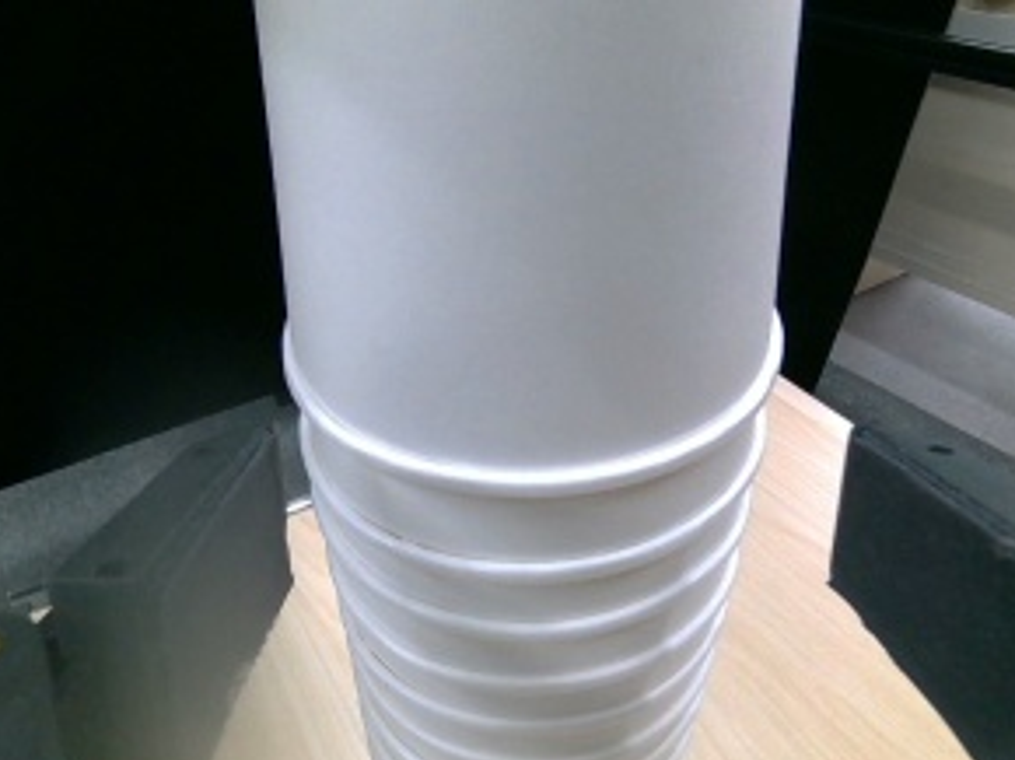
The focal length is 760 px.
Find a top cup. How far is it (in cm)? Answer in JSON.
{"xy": [533, 148], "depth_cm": 8.3}
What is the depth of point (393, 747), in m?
0.166
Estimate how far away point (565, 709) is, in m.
0.137
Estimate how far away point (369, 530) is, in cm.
10.8
